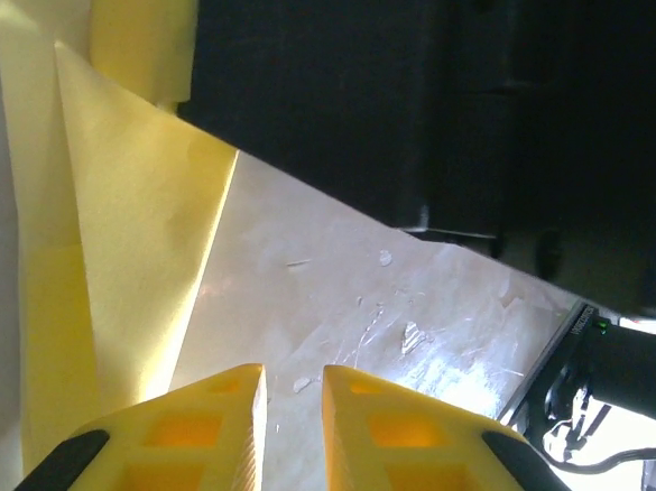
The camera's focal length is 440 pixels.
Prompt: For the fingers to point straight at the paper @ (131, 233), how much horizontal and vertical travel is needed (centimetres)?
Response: 3.7 cm left / 2.7 cm up.

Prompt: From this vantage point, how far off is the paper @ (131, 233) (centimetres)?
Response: 9.9 cm.

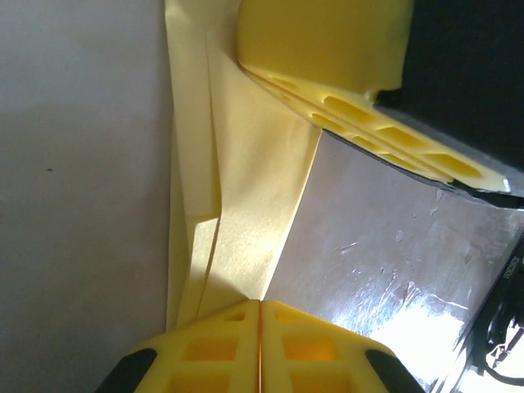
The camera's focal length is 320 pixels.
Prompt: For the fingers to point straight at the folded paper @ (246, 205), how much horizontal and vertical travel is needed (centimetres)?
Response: 0.3 cm left / 3.2 cm up.

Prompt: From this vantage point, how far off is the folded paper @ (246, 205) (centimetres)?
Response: 8.6 cm.

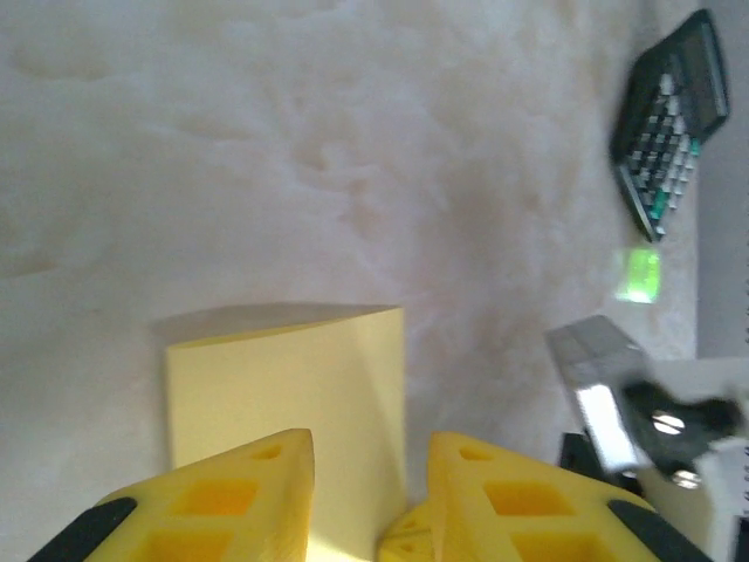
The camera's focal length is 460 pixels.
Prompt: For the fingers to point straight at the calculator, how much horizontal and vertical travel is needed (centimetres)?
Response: 23.8 cm right / 3.2 cm up.

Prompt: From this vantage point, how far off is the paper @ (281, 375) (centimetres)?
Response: 15.0 cm.

